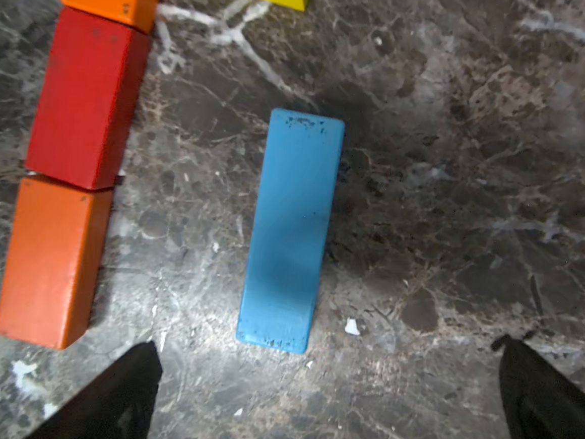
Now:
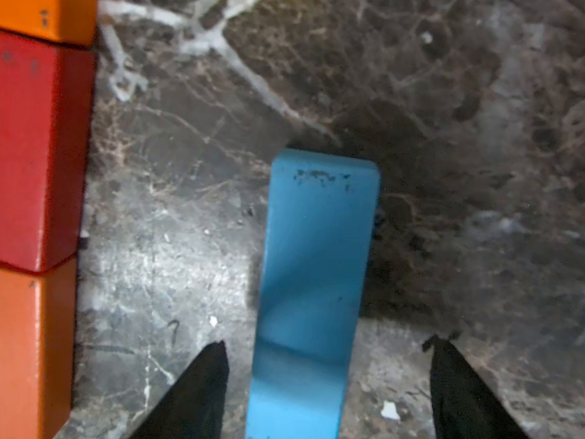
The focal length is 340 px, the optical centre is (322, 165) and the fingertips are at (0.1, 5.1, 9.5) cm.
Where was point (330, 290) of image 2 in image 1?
[306, 207]
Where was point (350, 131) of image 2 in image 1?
[325, 102]
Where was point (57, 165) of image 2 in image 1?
[116, 110]
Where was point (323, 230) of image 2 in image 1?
[304, 161]
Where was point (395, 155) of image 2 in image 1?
[357, 120]
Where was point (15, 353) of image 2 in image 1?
[59, 258]
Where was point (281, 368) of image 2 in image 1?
[268, 269]
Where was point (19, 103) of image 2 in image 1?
[98, 63]
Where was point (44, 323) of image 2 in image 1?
[85, 235]
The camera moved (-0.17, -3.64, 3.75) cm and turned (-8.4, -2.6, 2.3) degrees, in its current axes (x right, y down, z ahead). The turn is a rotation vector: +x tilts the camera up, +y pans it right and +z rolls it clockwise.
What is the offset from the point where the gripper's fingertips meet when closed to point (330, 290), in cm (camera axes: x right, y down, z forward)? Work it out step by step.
Match in image 1: (306, 207)
Lens distortion: small
Corrected for the turn = (306, 207) rotated by (8.4, 2.6, -2.3) degrees = (322, 157)
Disparity in y = 157 - 290 = -133 px
Pixels from centre = 157 - 165 = -8 px
Depth = (focal length * move down - pixels from centre * move ahead) / disparity = (340 * (-3.64) - (-8) * 3.75) / (-133) = (-1237.6 - (-30)) / (-133) = -1207.6 / (-133) = 9.1 cm
Right of the camera ≈ 0.2 cm
Down from the camera ≈ 3.1 cm
Offset = (right, down, depth) - fingertips = (0.2, 3.1, 9.1) - (0.1, 5.1, 9.5) = (0.1, -2.0, -0.4) cm
Is that point where the fingertips would close? no
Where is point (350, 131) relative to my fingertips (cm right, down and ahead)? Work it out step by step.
Match in image 1: (325, 102)
Lens distortion: small
Corrected for the turn = (325, 102) rotated by (8.4, 2.6, -2.3) degrees = (337, 48)
Disparity in y = 48 - 131 = -83 px
Pixels from centre = 48 - 165 = -117 px
Depth = (focal length * move down - pixels from centre * move ahead) / disparity = (340 * (-3.64) - (-117) * 3.75) / (-83) = (-1237.6 - (-438.75)) / (-83) = -798.85 / (-83) = 9.6 cm
Right of the camera = (x - centre x) * depth / focal length = (350 - 322) * 9.6 / 340 = 0.8 cm
Down from the camera = (y - centre y) * depth / focal length = (131 - 165) * 9.6 / 340 = -1.0 cm
Offset = (right, down, depth) - fingertips = (0.8, -1.0, 9.6) - (0.1, 5.1, 9.5) = (0.7, -6.1, 0.1) cm
Is that point where the fingertips would close? no
